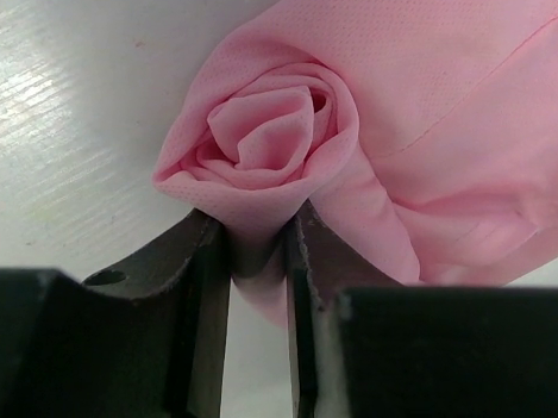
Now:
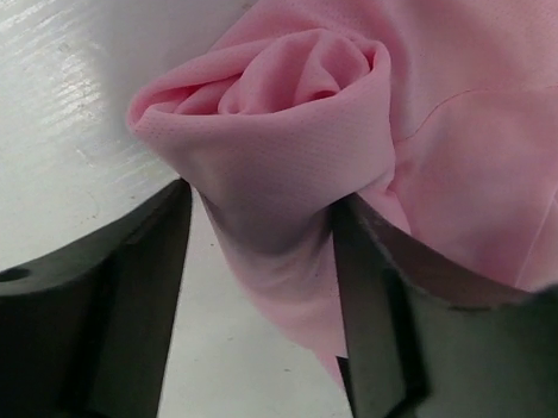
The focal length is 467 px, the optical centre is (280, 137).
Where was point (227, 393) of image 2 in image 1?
out of view
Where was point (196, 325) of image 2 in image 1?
hidden
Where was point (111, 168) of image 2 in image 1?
[1, 215]
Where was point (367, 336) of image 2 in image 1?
on the gripper
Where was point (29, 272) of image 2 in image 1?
on the gripper
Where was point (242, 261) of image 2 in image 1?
moved
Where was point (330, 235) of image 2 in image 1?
moved
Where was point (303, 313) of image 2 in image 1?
hidden
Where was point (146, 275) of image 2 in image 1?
on the gripper
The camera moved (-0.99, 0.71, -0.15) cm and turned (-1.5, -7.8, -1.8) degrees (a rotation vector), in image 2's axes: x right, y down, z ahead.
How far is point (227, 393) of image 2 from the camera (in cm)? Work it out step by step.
Same point in image 1: out of view, so can't triangulate
Estimated depth ~ 25.7 cm
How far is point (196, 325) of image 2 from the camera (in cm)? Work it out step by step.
Same point in image 1: hidden, so can't triangulate
Estimated depth ~ 21.3 cm
